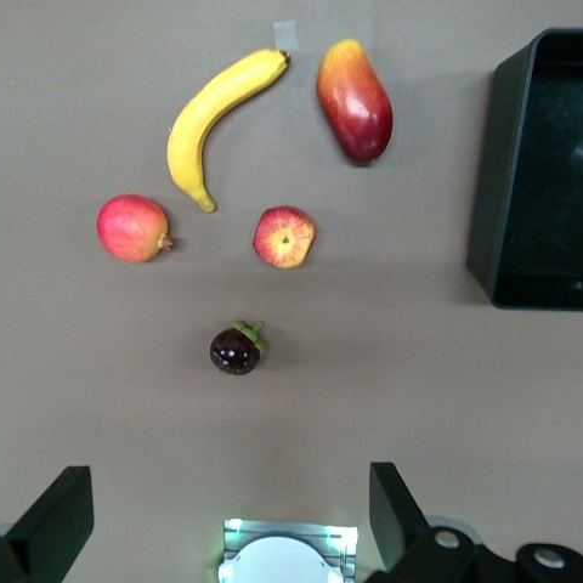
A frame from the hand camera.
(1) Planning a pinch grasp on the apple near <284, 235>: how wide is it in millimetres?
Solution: I'd put it at 63 mm.
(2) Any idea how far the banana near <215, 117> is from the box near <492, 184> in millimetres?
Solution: About 292 mm.
